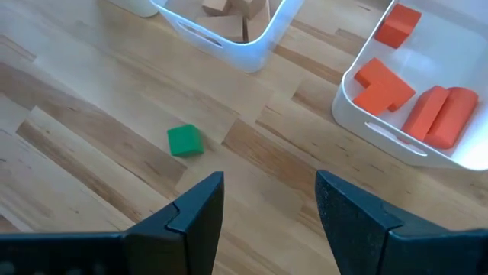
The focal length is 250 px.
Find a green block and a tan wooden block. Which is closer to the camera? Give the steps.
Green block: pixel (184, 136), depth ≈ 27.5 cm
Tan wooden block: pixel (226, 26), depth ≈ 31.0 cm
Depths: 27.5 < 31.0
Closer to the camera: green block
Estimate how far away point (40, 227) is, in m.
0.300
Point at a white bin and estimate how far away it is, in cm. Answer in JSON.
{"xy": [441, 56], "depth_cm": 29.0}
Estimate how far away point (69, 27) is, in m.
0.355
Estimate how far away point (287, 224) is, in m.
0.274
